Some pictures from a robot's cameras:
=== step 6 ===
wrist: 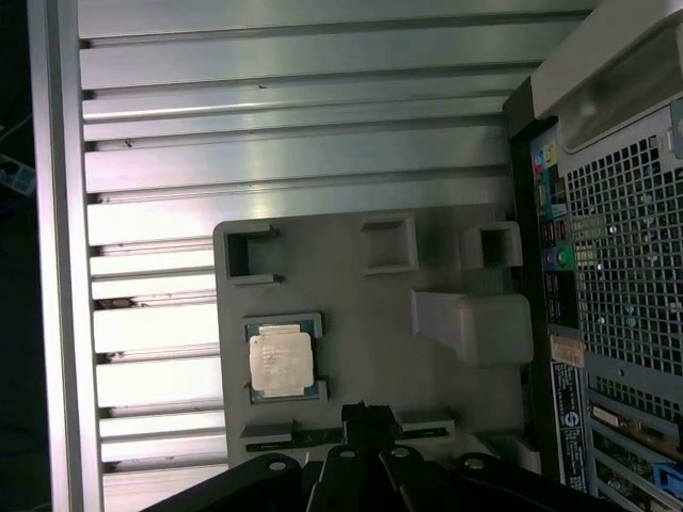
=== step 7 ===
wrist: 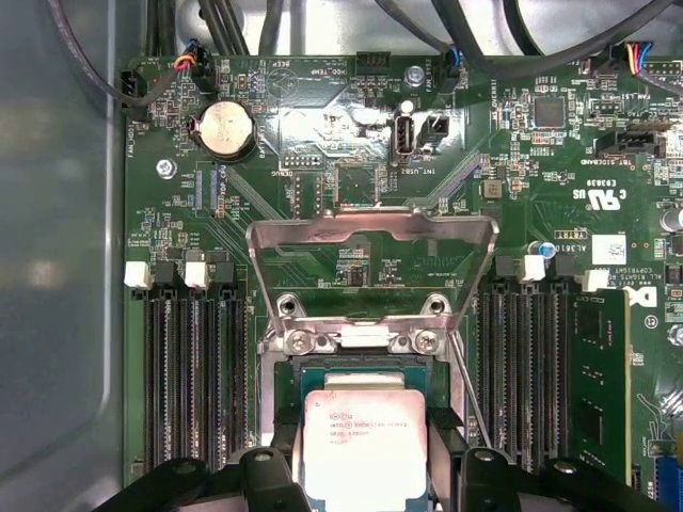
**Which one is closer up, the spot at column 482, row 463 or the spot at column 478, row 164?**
The spot at column 482, row 463.

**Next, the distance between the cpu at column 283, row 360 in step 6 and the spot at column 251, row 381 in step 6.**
30 millimetres.

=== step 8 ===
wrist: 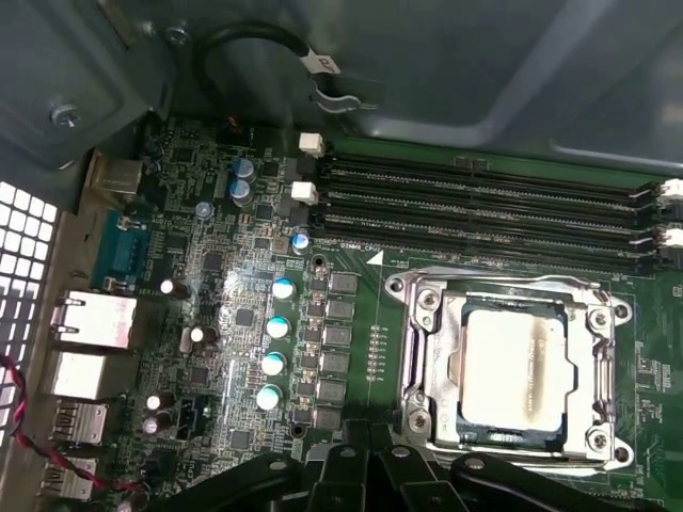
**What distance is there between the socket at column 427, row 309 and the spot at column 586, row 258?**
74 millimetres.

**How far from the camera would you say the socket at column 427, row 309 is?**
169 millimetres.

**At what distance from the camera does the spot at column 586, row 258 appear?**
179 millimetres.

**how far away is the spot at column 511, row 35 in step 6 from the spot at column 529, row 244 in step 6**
165 millimetres.

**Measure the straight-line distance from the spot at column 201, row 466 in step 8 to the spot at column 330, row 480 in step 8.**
88 millimetres.

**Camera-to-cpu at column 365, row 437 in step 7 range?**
143 millimetres.

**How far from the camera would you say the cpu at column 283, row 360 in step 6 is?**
291 millimetres.

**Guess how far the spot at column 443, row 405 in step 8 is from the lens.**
161 millimetres.

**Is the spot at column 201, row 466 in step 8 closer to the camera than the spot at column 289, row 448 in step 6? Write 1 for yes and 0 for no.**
1

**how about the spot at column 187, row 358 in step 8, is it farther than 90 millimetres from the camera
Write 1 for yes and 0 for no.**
1

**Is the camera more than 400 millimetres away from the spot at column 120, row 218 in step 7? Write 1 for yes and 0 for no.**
0

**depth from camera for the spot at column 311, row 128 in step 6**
319 millimetres.

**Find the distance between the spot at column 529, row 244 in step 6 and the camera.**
302 millimetres.

